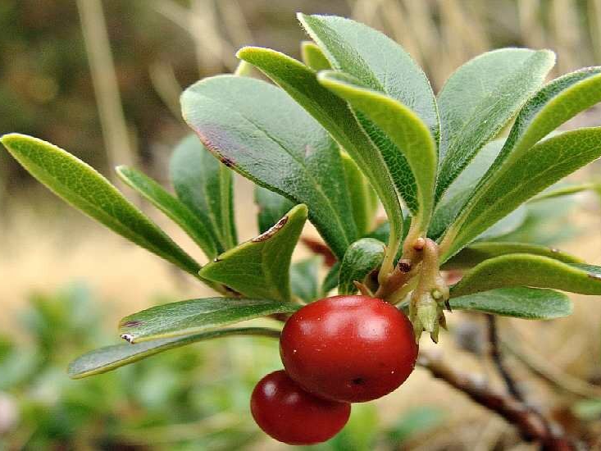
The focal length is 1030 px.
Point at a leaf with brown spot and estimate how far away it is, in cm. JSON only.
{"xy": [548, 276], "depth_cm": 6.5}
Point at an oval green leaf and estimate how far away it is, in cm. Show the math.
Position in the image: (93, 197)
Endpoints: (5, 135), (198, 277)
Apparent size = √((198 - 5)² + (277 - 135)²) = 240 px
Real size ≈ 1.7 cm
Distance from the camera = focal length · real size / apparent size = 1030 · 1.7 / 240 = 7.3 cm
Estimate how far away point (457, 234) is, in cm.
7.5
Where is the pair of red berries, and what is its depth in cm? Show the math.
Position in the image: (334, 366)
Endpoints: (263, 428), (397, 309)
Apparent size = √((397 - 263)² + (428 - 309)²) = 179 px
Real size ≈ 1.2 cm
Distance from the camera = focal length · real size / apparent size = 1030 · 1.2 / 179 = 6.9 cm
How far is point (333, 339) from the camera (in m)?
0.065
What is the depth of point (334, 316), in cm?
6.6
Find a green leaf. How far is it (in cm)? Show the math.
Position in the image: (334, 124)
Endpoints: (257, 47), (401, 237)
Apparent size = √((401 - 257)² + (237 - 47)²) = 238 px
Real size ≈ 1.5 cm
Distance from the camera = focal length · real size / apparent size = 1030 · 1.5 / 238 = 6.5 cm
